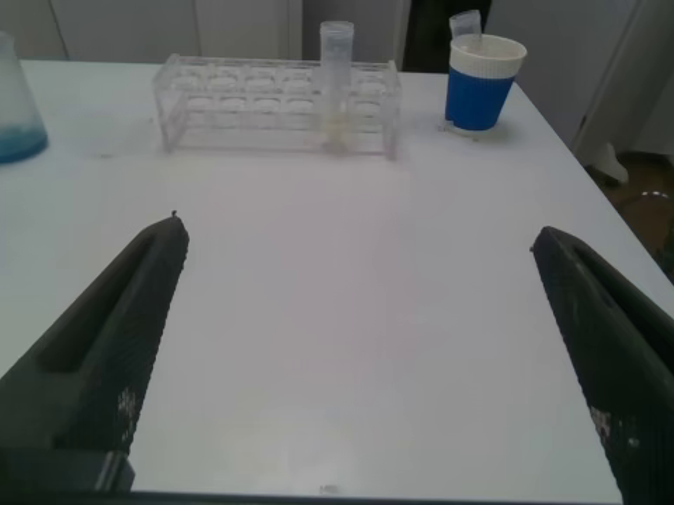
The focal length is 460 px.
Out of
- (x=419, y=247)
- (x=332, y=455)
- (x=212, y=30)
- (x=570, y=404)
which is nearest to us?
(x=332, y=455)

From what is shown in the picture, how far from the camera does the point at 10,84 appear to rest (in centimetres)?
41.2

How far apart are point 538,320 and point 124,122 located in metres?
0.473

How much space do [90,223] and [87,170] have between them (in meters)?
0.089

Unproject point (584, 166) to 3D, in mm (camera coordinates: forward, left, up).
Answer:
(1759, -943, 329)

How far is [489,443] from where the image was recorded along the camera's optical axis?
0.835 feet

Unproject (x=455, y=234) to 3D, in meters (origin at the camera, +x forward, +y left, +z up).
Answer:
(0.388, -0.100, 0.015)

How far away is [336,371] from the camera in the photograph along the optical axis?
284 mm

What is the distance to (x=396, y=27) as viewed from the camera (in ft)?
3.746

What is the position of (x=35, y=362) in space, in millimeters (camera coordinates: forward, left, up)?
(74, 50, -18)

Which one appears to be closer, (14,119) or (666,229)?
(14,119)

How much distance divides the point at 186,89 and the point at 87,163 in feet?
0.404

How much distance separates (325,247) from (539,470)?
209 millimetres

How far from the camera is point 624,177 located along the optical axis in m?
1.724

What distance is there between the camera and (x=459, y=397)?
0.275m

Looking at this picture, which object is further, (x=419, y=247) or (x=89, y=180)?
(x=89, y=180)

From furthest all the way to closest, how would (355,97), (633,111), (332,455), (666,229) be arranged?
1. (633,111)
2. (666,229)
3. (355,97)
4. (332,455)

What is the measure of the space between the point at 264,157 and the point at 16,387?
41.5cm

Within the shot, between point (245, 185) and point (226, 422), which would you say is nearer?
point (226, 422)

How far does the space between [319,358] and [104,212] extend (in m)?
0.238

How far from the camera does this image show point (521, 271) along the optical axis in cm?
35.9

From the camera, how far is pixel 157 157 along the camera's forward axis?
1.507 feet

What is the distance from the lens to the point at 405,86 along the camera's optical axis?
626mm
